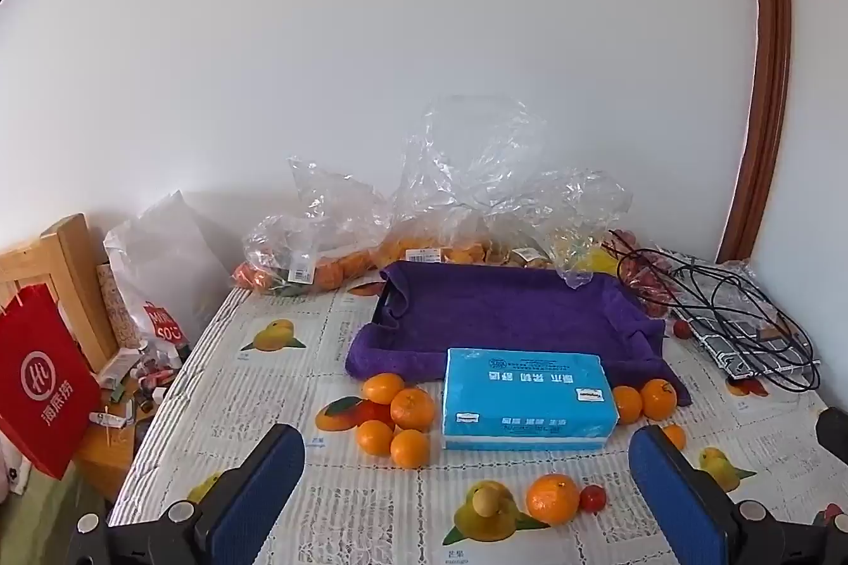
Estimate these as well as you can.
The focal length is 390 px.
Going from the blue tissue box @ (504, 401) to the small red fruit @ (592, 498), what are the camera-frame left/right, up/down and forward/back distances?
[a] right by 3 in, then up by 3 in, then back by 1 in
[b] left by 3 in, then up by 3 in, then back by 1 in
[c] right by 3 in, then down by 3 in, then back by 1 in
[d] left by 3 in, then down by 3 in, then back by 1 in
[c]
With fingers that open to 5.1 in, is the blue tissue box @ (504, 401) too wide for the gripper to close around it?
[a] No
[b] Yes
[a]
